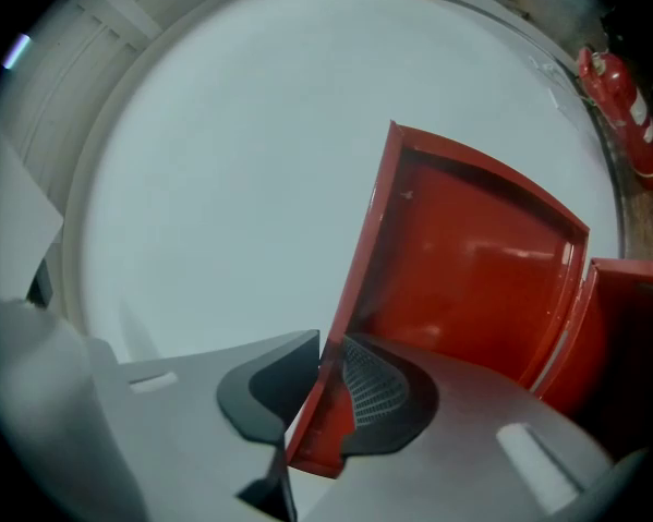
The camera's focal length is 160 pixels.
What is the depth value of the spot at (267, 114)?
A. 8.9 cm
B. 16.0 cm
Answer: B
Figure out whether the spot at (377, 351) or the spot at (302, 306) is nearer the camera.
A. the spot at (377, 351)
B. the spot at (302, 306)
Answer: A
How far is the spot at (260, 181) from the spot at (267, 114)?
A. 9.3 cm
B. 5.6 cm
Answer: A
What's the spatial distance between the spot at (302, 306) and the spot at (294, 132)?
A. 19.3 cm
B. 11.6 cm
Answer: A
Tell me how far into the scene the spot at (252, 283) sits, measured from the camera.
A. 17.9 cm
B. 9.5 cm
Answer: A
